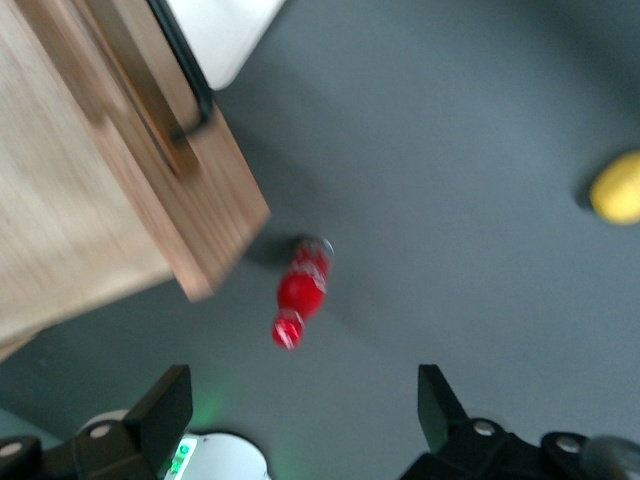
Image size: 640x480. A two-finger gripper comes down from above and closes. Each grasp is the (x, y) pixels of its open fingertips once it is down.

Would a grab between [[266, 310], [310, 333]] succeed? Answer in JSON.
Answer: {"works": true}

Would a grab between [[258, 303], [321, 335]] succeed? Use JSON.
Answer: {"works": true}

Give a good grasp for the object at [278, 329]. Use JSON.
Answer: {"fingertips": [[254, 312], [327, 316]]}

